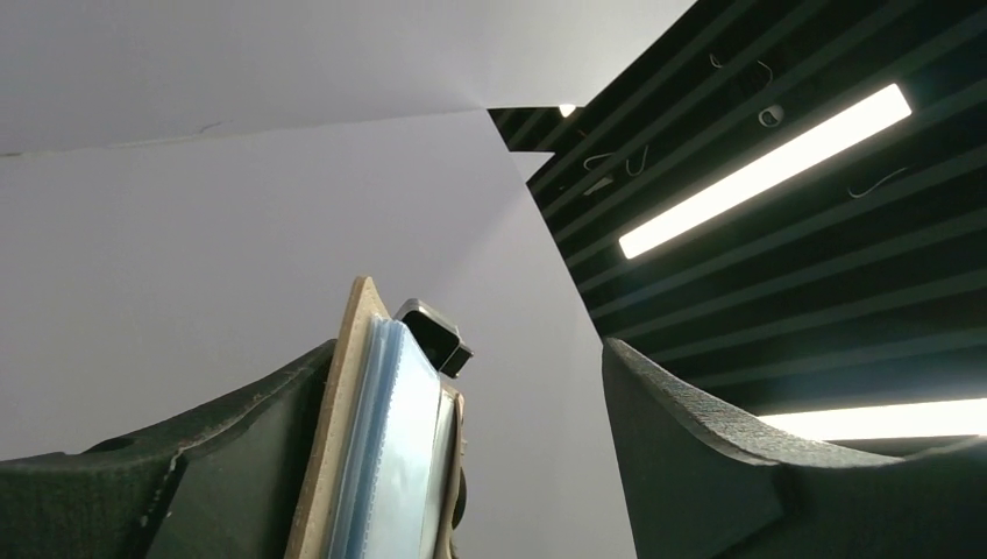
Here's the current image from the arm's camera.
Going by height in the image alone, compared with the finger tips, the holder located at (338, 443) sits lower.
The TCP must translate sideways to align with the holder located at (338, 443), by 3.1 centimeters left.
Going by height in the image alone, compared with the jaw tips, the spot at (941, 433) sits lower.
